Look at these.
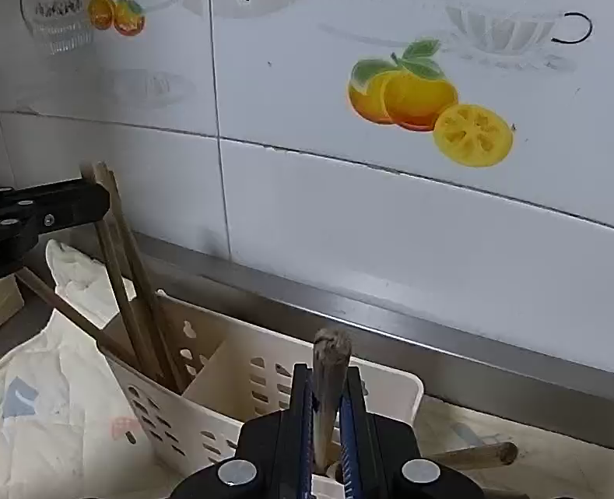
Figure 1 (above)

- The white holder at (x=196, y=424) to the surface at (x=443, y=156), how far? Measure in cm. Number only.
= 21.5
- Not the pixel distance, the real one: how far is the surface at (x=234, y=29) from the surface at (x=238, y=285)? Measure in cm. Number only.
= 19.6
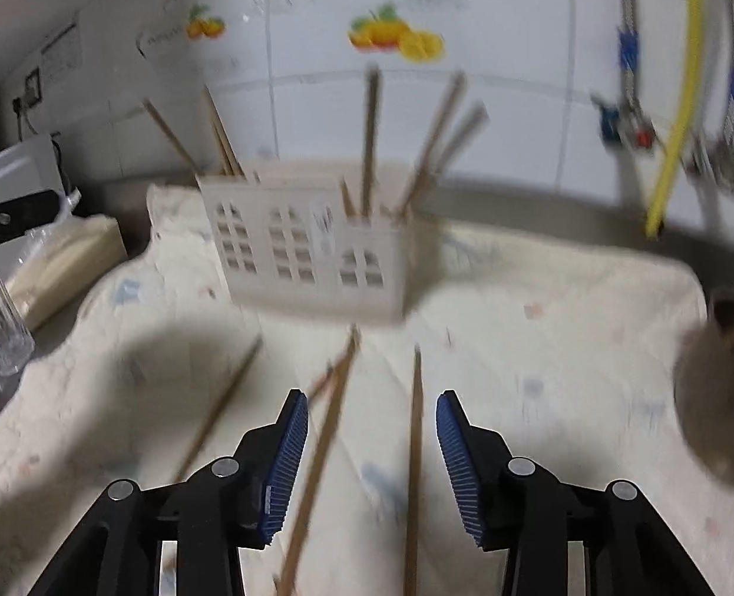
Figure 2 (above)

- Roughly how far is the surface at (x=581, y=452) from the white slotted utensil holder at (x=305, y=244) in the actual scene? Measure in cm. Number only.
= 27.8
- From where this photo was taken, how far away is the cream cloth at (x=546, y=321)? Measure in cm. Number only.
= 34.1
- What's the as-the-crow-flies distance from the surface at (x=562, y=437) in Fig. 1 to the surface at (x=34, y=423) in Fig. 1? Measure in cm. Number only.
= 45.1
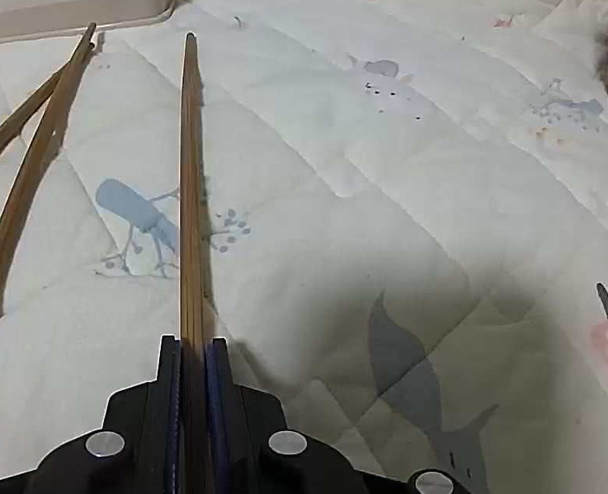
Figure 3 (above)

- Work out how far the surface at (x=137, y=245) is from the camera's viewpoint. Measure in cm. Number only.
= 15.4
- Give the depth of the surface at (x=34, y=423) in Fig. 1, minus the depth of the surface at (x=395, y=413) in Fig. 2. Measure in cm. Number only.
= 11.1
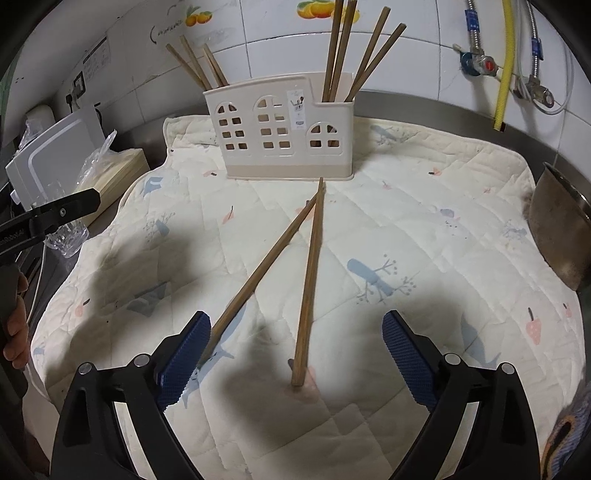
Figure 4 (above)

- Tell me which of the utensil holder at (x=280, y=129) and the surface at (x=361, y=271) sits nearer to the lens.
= surface at (x=361, y=271)
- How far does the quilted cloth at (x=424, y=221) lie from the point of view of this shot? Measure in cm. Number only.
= 22.0
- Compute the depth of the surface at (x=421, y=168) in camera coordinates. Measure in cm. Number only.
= 30.1
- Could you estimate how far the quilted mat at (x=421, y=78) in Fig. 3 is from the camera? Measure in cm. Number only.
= 23.4
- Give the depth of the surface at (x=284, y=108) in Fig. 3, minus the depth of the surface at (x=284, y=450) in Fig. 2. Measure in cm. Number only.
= 12.0
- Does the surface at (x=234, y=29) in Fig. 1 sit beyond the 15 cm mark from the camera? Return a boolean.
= True
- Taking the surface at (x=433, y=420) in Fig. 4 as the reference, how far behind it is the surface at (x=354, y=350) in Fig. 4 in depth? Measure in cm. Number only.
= 9.8
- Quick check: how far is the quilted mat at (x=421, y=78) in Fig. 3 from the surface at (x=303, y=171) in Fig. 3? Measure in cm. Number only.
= 10.0
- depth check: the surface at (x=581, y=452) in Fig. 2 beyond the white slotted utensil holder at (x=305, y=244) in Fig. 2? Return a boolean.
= False
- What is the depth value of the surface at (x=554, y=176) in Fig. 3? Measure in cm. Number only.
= 19.5
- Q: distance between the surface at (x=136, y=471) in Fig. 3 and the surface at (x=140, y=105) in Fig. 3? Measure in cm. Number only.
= 17.6
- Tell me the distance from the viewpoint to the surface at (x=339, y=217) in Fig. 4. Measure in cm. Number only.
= 23.7
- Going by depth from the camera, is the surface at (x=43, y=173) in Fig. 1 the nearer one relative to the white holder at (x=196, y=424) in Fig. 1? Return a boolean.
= False
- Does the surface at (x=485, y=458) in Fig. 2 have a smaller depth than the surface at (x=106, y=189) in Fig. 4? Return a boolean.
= True
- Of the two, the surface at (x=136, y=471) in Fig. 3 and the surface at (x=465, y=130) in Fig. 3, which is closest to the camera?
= surface at (x=136, y=471) in Fig. 3
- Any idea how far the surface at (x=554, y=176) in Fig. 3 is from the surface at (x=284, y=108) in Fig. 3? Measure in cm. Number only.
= 12.8
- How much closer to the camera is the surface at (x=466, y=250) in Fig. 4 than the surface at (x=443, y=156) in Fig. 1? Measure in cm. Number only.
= 8.8
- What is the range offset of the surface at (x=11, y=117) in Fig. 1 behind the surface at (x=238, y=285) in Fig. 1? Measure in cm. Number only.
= 7.3
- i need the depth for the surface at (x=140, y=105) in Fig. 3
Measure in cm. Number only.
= 20.3
